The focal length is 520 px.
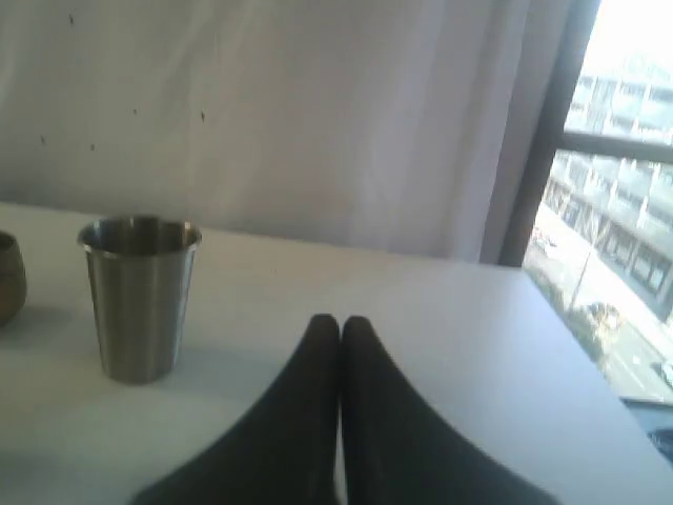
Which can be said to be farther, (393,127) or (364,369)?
(393,127)

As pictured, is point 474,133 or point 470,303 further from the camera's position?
point 474,133

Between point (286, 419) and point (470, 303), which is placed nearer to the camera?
point (286, 419)

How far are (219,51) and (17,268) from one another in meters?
0.39

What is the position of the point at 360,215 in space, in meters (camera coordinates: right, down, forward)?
(0.038, -0.022, 0.774)

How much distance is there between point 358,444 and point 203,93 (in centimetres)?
71.5

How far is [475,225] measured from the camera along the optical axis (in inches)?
30.52

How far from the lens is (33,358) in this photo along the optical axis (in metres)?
0.44

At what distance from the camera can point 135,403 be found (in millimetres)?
403

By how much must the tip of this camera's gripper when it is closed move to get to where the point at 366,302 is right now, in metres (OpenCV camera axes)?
(0.035, 0.051, 0.482)

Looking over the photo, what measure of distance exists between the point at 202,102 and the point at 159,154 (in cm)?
10.1

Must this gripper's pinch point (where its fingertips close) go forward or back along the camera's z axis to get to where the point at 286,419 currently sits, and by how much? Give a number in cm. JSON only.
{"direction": "back", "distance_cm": 4.5}

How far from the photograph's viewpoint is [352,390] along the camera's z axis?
0.09 meters

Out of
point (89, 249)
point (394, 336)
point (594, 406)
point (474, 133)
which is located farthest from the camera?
point (474, 133)

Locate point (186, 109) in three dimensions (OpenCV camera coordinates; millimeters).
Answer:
(-209, -169, 734)

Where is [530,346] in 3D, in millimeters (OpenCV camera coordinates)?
(206, 123, 550)

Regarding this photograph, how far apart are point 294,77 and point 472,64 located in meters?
0.24

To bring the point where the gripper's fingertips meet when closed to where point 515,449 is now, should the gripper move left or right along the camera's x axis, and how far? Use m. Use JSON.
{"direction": "right", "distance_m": 0.137}

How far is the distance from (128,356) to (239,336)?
121 millimetres

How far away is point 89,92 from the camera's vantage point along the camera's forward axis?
2.406ft

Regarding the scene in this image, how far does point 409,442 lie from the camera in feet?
0.23

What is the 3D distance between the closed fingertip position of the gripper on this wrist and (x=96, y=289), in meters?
0.31

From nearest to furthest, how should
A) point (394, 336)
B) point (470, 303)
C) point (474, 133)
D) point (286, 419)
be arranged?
point (286, 419)
point (394, 336)
point (470, 303)
point (474, 133)

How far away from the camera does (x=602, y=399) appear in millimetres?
476

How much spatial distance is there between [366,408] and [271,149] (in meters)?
0.69

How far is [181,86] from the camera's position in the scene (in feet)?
2.38

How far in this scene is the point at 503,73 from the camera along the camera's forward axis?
700 mm
